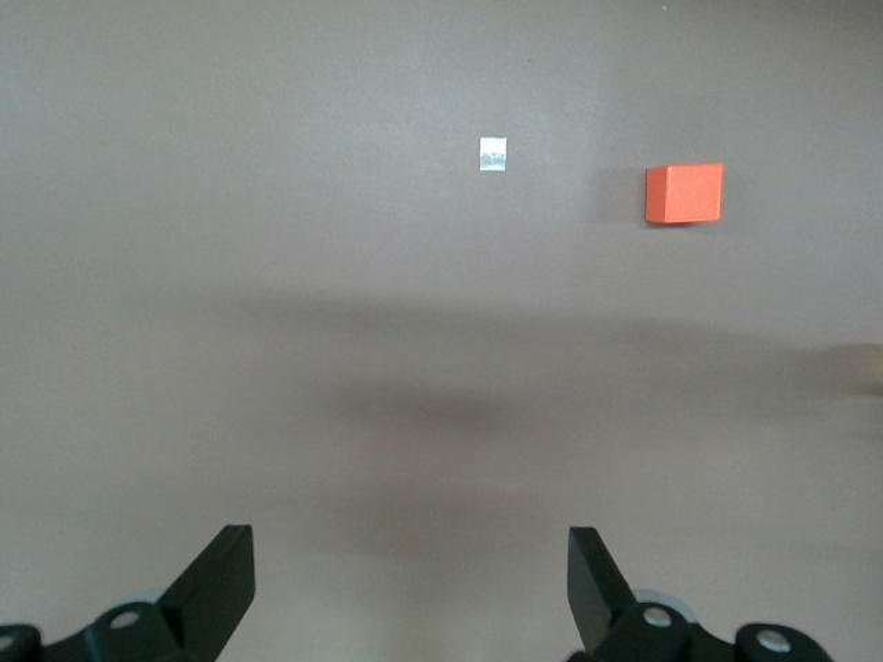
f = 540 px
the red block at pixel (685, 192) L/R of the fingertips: Right.
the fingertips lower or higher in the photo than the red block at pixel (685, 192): Lower.
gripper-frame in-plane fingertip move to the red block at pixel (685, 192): Right by 21.7 centimeters; up by 16.1 centimeters.
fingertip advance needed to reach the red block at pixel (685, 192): 31.3 centimeters.
